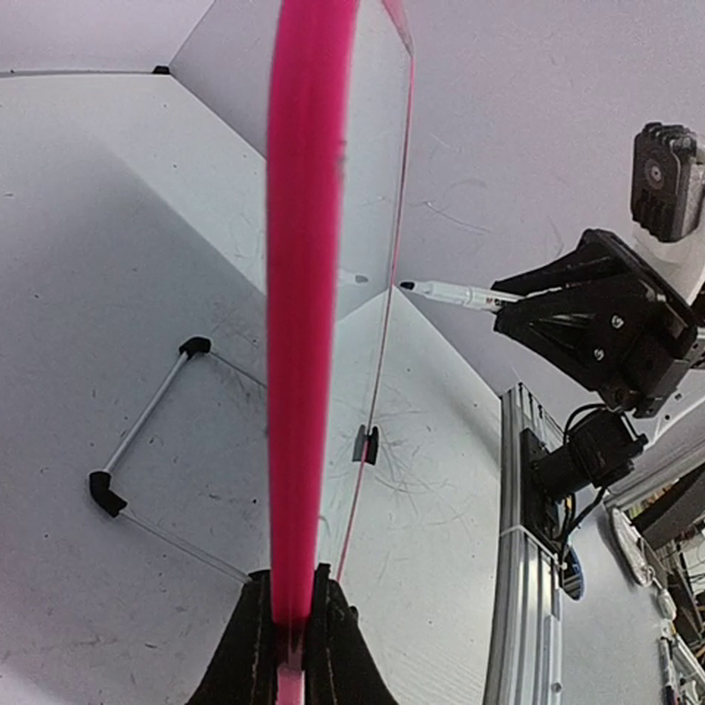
If the gripper shifted slightly right, as seen from its camera, would its distance to the white marker seen at (470, 297) become smaller or larger?
[A] larger
[B] smaller
Answer: [B] smaller
Suppose a bug flipped the camera feed horizontally. Would the white marker seen at (470, 297) then show up to the left or right of the pink strip seen at (316, 28)?
[A] right
[B] left
Answer: [B] left
